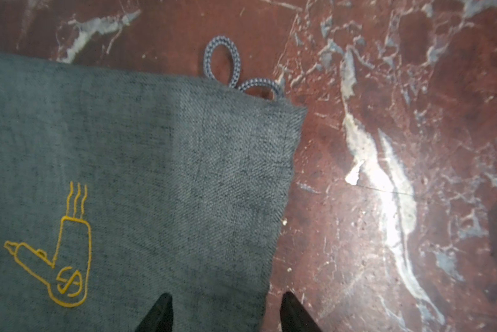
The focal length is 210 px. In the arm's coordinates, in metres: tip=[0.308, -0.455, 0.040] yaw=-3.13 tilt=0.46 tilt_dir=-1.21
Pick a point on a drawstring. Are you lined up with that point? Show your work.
Drawstring: at (257, 82)
Spot straight below the gripper: (233, 278)
Offset right in the image ≈ 0.013 m
Offset up in the image ≈ 0.095 m
Image right, in the arm's axes = (cos(yaw), sin(yaw)) = (cos(-3.13), sin(-3.13)) = (-1.000, -0.012)
Image up, in the arm's axes = (-sin(yaw), cos(yaw)) = (0.012, -1.000)
Move = offset right * image right + offset up * image up = 0.013 * (-1.000, -0.012) + 0.095 * (0.012, -1.000) = (-0.012, -0.095) m
Goal = tip + move = (0.308, -0.455) + (-0.012, -0.095) = (0.296, -0.550) m
Length of the move = sqrt((-0.012)^2 + (-0.095)^2) = 0.096 m
Lined up (within 0.02 m)? 0.096 >= 0.02, so no
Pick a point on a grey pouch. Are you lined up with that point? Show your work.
Grey pouch: at (104, 189)
Spot straight below the gripper: (233, 278)
Offset right in the image ≈ -0.071 m
Offset up in the image ≈ 0.045 m
Image right, in the arm's axes = (cos(yaw), sin(yaw)) = (cos(-3.13), sin(-3.13)) = (-1.000, -0.012)
Image up, in the arm's axes = (-sin(yaw), cos(yaw)) = (0.012, -1.000)
Move = offset right * image right + offset up * image up = -0.071 * (-1.000, -0.012) + 0.045 * (0.012, -1.000) = (0.072, -0.044) m
Goal = tip + move = (0.308, -0.455) + (0.072, -0.044) = (0.380, -0.499) m
Length of the move = sqrt(0.072^2 + (-0.044)^2) = 0.084 m
Lined up (within 0.02 m)? 0.084 >= 0.02, so no
